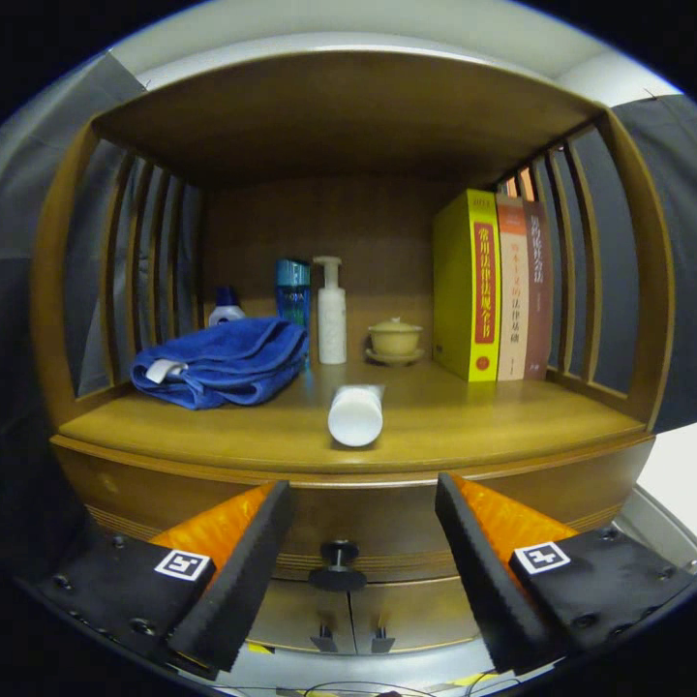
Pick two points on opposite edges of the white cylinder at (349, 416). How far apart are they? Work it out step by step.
Real span ≈ 3.5 cm
Edges: (328, 416), (381, 416)
Span in pixels = 381 - 328 = 53 px
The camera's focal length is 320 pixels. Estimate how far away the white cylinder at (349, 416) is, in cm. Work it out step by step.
Distance = focal length * real span / span in pixels = 320 * 3.5 / 53 = 21.1 cm
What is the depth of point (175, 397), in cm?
29.4
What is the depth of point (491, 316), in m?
0.374
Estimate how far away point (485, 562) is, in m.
0.072
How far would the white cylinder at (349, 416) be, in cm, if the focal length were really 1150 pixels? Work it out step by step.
Distance = focal length * real span / span in pixels = 1150 * 3.5 / 53 = 75.9 cm
